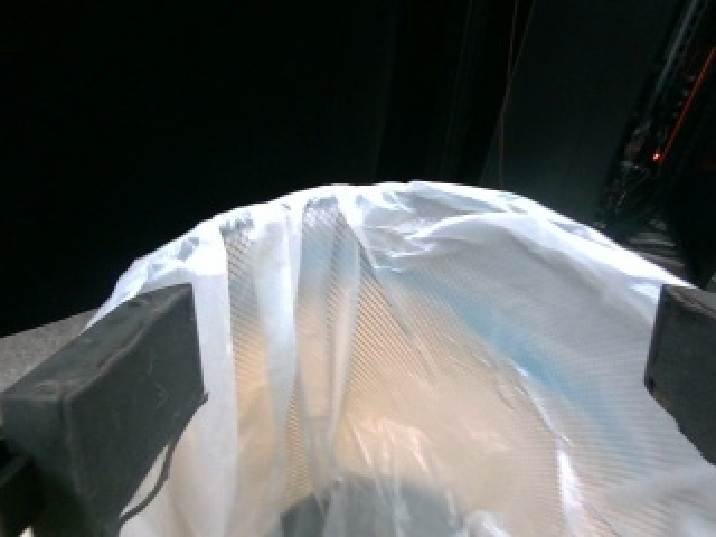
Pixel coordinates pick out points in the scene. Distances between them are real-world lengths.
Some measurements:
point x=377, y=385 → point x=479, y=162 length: 142.0 cm.
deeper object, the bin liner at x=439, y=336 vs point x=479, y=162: Point x=479, y=162.
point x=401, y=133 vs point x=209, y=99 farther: Point x=401, y=133.
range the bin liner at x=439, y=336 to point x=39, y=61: 80.2 cm.
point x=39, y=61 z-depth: 76.5 cm.
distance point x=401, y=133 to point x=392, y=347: 126.5 cm.
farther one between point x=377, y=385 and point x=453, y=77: Point x=453, y=77.
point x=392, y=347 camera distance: 29.5 cm.
